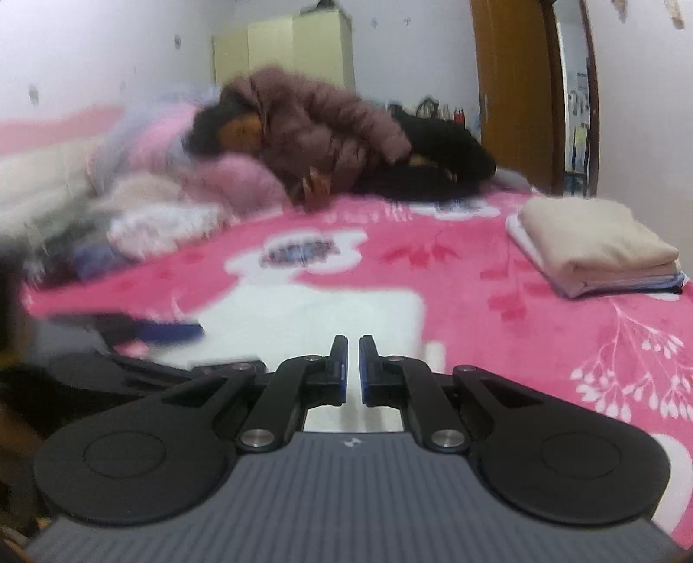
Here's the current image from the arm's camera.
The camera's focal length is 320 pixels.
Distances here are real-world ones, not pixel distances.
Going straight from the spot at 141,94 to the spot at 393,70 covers 1.9 m.
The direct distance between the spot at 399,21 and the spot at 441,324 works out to 2.7 m.
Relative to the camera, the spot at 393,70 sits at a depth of 2.2 m.
